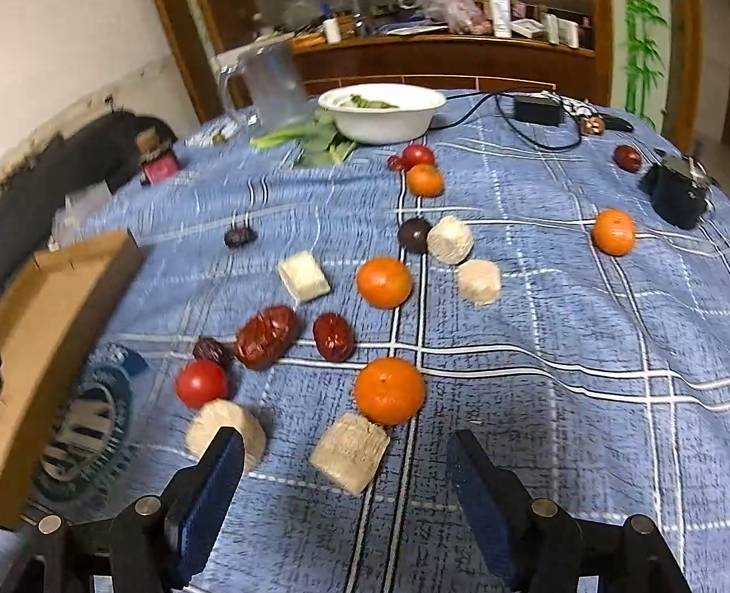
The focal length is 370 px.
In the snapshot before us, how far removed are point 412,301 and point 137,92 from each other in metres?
1.693

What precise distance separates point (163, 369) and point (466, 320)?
0.667 ft

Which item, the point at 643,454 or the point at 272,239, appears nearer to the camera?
the point at 643,454

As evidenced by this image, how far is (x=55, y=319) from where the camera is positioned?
0.939ft

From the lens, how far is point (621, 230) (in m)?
0.220

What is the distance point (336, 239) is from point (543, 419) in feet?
0.665

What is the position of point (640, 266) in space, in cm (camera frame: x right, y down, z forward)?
(21.1, -3.0, 21.9)

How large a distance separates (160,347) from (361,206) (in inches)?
8.04

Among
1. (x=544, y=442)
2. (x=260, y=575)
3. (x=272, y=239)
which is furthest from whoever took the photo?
(x=272, y=239)

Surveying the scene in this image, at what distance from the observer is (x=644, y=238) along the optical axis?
24.1cm

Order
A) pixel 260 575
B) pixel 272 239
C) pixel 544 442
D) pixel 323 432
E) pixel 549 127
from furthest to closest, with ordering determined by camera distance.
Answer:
pixel 549 127
pixel 272 239
pixel 323 432
pixel 544 442
pixel 260 575

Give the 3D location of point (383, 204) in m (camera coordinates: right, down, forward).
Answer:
(0.016, -0.082, 0.316)

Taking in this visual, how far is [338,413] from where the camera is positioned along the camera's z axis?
0.181 metres

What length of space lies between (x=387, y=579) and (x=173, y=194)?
18.82 inches

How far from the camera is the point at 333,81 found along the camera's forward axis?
3.105 feet

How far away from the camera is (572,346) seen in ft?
0.614

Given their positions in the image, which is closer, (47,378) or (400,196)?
(47,378)

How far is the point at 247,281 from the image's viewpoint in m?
0.271

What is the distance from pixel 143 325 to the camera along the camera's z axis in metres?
0.258

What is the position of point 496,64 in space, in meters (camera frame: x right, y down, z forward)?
(0.334, -0.591, 0.740)

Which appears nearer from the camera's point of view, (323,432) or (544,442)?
(544,442)

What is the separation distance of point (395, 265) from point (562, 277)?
0.114m

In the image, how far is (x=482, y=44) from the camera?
0.710m
